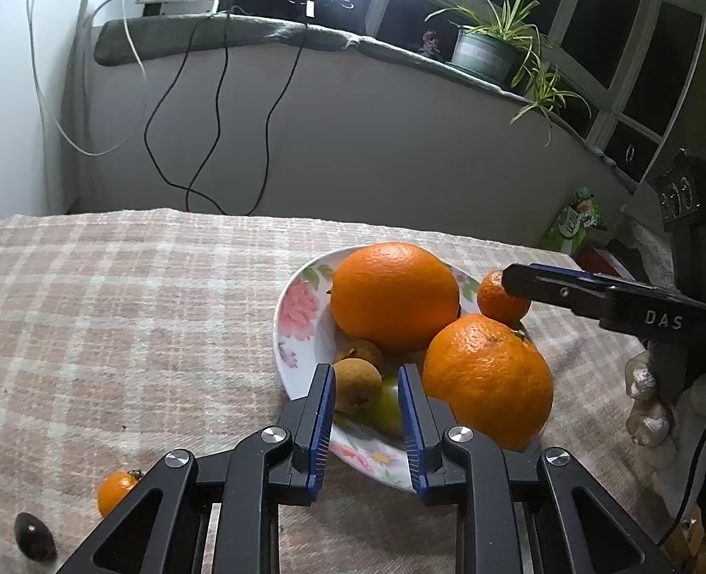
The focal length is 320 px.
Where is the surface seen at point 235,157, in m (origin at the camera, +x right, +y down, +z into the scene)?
(-0.199, -0.218, 0.488)

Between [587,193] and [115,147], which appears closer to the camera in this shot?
[115,147]

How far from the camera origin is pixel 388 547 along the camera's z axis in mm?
115

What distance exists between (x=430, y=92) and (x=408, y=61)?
74 millimetres

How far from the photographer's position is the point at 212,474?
0.07 meters

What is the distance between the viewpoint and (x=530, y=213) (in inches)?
30.50

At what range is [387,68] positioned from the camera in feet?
1.48

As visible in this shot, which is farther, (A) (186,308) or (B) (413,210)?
(B) (413,210)

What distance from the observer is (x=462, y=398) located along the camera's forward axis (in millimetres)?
124

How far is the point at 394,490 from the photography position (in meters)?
0.14

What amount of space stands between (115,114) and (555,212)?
1075 mm

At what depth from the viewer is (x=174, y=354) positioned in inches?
6.56

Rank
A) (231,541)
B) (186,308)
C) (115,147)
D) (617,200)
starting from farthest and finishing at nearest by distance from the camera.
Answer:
(617,200) > (115,147) > (186,308) > (231,541)

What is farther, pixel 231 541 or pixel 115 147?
pixel 115 147

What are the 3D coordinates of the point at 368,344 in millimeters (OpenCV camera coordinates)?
(8, 31, 172)

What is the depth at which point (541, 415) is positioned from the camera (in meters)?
0.12

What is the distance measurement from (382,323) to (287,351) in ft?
0.17

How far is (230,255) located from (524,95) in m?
0.63

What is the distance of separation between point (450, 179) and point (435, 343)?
1.903 ft

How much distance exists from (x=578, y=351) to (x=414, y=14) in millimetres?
1306

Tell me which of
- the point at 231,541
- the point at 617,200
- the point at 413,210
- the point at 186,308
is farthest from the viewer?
the point at 617,200

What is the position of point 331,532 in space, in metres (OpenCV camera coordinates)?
(-0.011, 0.113, 0.117)

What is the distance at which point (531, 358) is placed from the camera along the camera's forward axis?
5.11 inches
